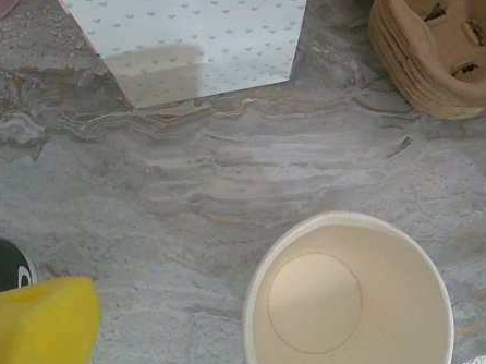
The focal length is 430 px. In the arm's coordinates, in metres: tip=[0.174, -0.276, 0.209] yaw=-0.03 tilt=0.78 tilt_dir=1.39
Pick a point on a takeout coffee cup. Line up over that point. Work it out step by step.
Takeout coffee cup: at (349, 315)
Where the gripper would land: (267, 291)
Error right in the image ≈ 0.054 m
Error up in the image ≈ -0.014 m
Image right, in the arm's axes = (cos(yaw), sin(yaw)) = (cos(-0.03), sin(-0.03)) = (1.000, -0.030)
Image up, in the arm's axes = (-sin(yaw), cos(yaw)) = (0.030, 1.000)
Move = error right * image right + error up * image up = 0.054 * (1.000, -0.030) + (-0.014) * (0.030, 1.000) = (0.054, -0.016) m
New position = tip + move = (0.174, -0.276) + (0.054, -0.016) = (0.228, -0.292) m
Distance to move = sqrt(0.054^2 + (-0.016)^2) = 0.056 m
Lined up to begin with (within 0.02 m)? 0.056 >= 0.02, so no
